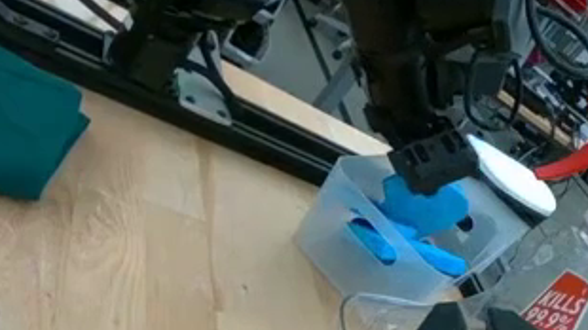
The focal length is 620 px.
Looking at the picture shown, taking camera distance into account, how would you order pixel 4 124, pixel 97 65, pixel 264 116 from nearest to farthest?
pixel 4 124
pixel 97 65
pixel 264 116

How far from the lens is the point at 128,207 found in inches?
17.96

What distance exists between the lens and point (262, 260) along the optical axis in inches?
19.32

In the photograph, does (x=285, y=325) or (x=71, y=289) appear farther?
(x=285, y=325)

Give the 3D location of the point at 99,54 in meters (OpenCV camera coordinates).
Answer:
(-0.157, -0.091, 0.568)

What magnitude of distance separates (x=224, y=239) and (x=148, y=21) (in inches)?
7.29

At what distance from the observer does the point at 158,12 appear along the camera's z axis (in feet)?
1.720

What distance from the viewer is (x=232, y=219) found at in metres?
0.513

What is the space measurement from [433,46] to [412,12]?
27 millimetres

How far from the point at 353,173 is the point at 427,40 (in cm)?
15.2

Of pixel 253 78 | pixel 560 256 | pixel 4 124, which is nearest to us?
pixel 560 256

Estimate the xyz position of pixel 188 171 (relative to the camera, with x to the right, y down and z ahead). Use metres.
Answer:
(-0.083, 0.007, 0.534)

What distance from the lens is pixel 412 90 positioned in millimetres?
437

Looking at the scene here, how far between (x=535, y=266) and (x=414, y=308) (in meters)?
0.075

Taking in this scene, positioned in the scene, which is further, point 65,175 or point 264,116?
point 264,116

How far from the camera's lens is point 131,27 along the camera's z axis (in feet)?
1.767

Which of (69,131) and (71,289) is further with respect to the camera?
(69,131)

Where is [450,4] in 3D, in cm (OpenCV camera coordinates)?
(10.0, -10.3, 39.0)

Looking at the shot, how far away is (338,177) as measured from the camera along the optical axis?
19.99 inches

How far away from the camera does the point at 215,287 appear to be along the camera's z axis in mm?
438

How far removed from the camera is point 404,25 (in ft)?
1.378

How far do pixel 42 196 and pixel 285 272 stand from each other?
0.177 metres

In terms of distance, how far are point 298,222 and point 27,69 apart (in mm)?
238
